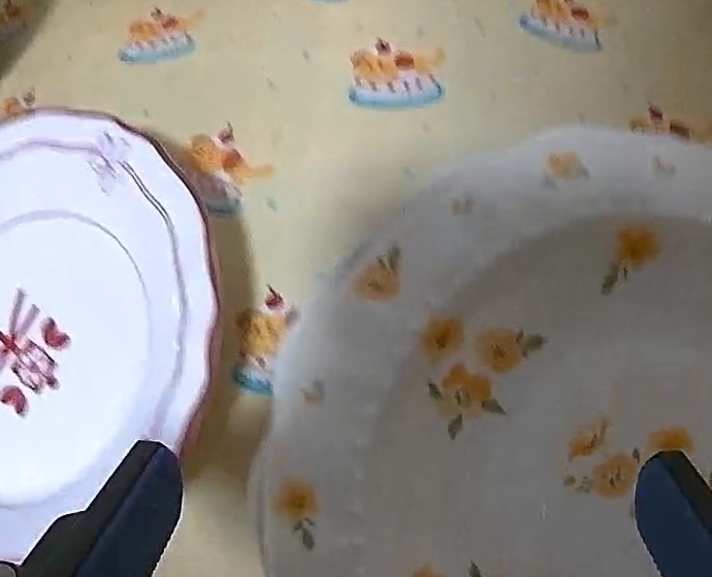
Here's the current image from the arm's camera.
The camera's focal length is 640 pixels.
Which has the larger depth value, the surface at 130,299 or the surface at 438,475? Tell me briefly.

The surface at 130,299 is farther.

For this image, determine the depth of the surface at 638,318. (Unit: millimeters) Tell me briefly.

Its depth is about 181 mm.

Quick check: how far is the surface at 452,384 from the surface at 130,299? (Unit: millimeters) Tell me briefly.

Just about 117 mm.

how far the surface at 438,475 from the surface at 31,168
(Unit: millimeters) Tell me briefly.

~189 mm

